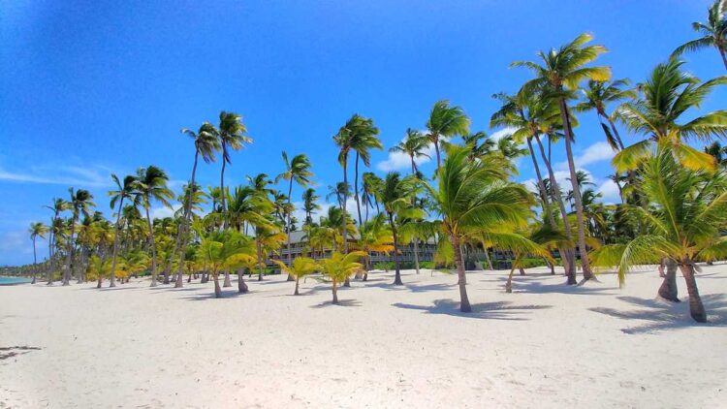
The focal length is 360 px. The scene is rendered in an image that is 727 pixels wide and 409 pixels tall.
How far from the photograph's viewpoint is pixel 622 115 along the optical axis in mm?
15547

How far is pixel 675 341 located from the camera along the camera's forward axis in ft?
25.9

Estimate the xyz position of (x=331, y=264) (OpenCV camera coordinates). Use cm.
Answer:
(-140, 256, 1542)

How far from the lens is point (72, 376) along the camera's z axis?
6371mm

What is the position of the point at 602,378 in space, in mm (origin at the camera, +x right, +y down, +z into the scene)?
(3816, 2779, 5727)

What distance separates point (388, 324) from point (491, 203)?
5.41 metres

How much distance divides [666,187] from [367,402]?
35.1 ft

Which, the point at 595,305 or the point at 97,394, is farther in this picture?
the point at 595,305

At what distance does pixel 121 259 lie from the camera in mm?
45438

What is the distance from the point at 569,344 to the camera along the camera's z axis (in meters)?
7.77

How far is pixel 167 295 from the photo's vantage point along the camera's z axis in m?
22.9

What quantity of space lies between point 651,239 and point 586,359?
5.56 meters

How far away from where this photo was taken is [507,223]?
12.8 m

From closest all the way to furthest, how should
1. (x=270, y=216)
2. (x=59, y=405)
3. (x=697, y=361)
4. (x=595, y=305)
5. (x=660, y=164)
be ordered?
(x=59, y=405), (x=697, y=361), (x=660, y=164), (x=595, y=305), (x=270, y=216)

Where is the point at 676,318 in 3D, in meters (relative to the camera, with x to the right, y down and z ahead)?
(9.15, 3.34, 10.50)

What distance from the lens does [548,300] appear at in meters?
14.0

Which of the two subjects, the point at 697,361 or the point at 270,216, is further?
the point at 270,216

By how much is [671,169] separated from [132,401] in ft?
46.5

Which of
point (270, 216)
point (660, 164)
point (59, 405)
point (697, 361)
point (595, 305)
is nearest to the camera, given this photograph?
point (59, 405)

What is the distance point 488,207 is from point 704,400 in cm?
799

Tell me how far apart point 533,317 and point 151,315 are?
45.9 feet

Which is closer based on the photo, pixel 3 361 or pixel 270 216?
pixel 3 361

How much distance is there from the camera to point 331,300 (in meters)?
16.1
